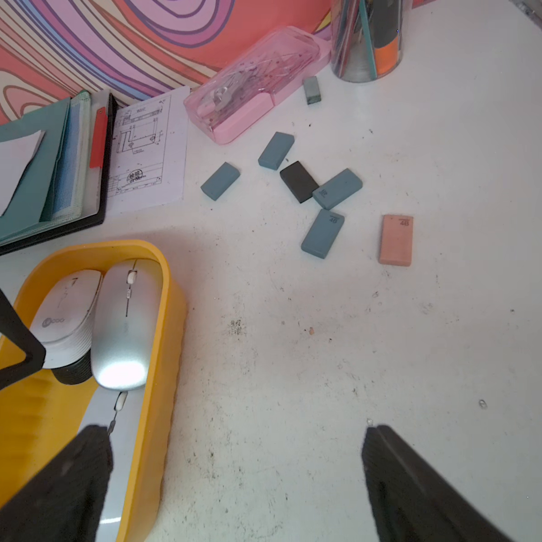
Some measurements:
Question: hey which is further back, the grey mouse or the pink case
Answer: pink case

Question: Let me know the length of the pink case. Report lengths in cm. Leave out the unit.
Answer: 20.1

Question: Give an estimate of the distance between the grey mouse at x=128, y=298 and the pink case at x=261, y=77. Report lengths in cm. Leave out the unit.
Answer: 33.9

